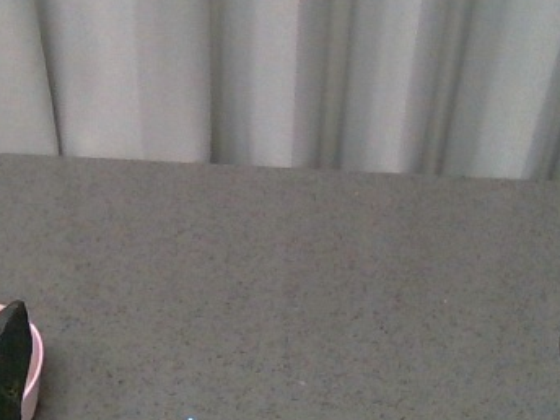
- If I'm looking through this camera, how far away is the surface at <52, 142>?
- 28.5 inches.
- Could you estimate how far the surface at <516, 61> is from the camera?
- 26.9 inches.
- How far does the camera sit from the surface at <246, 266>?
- 22.7 inches.
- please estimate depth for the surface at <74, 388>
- 17.8 inches.
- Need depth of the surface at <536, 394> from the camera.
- 18.7 inches.
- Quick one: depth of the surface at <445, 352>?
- 19.8 inches.
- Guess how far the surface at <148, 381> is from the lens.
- 18.2 inches.
